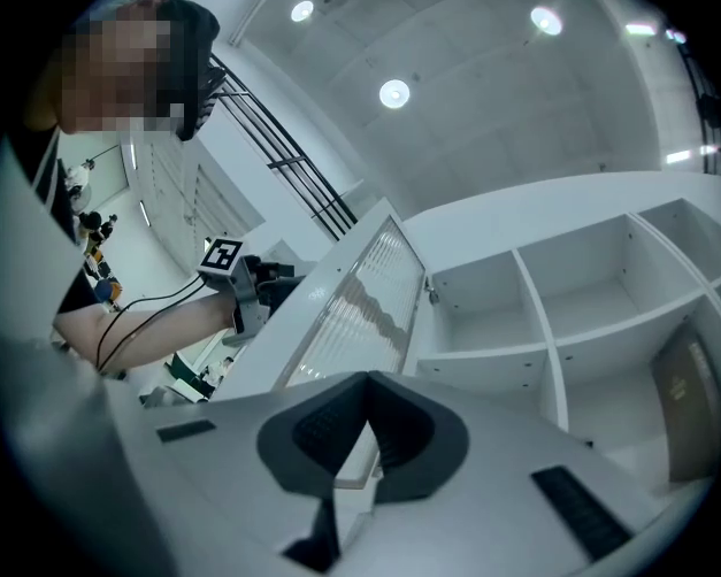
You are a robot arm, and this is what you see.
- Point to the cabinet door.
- (355,297)
